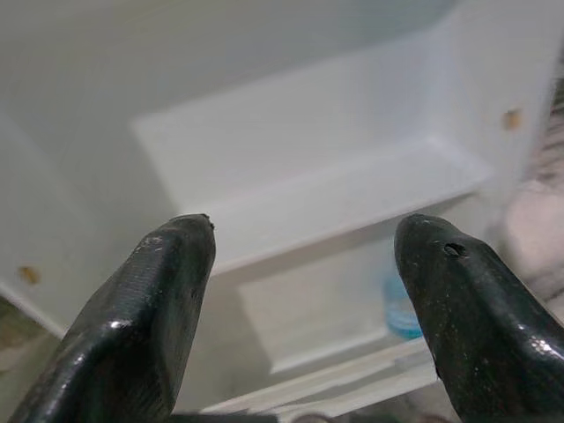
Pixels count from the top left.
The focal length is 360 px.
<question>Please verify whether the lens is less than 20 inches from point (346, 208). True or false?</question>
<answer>true</answer>
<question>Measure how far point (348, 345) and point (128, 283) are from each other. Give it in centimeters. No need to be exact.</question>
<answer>around 52 centimeters</answer>
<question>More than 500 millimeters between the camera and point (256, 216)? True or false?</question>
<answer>false</answer>
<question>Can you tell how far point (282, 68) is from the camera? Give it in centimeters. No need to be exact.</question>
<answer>around 27 centimeters</answer>
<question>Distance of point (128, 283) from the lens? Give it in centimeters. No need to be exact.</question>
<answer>around 6 centimeters</answer>
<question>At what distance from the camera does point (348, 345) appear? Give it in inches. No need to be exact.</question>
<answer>around 21 inches</answer>
